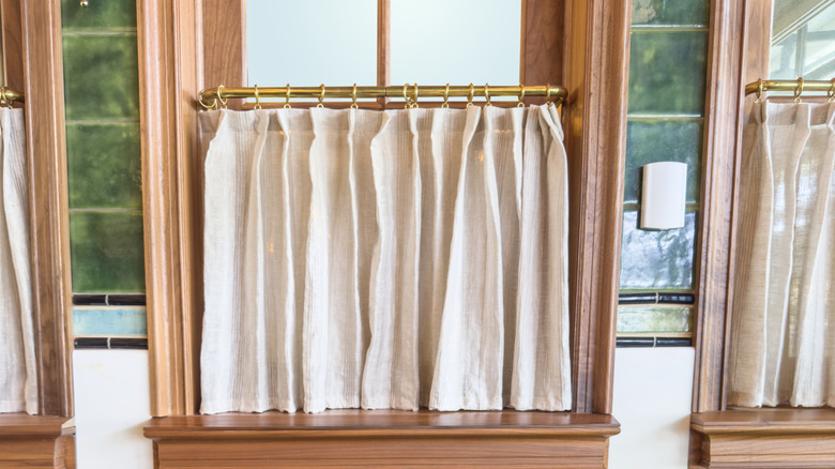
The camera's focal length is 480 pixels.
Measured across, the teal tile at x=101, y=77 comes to one hundred fifty-three millimetres.
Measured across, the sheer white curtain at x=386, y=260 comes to six hundred seventy-nine millimetres.
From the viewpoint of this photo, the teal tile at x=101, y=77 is eight hundred sixty millimetres away.
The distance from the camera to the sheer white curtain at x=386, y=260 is nine hundred five millimetres.
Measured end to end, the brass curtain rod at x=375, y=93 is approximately six hundred eighty-five millimetres.
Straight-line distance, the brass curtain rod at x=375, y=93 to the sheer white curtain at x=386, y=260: three hundred thirteen millimetres.
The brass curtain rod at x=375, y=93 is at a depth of eight hundred ninety-one millimetres.
